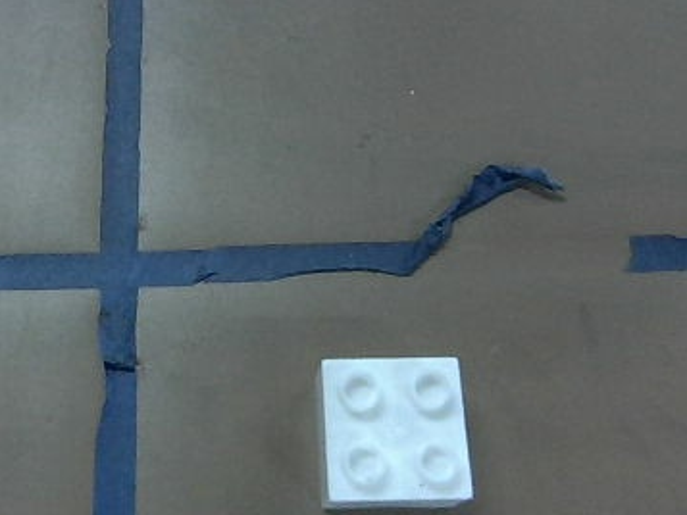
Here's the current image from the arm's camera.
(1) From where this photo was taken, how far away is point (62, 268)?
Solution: The camera sees point (62, 268) at a depth of 9.0 inches.
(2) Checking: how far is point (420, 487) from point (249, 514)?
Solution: The distance separating point (420, 487) and point (249, 514) is roughly 1.7 inches.
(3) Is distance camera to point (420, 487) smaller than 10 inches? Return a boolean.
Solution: True
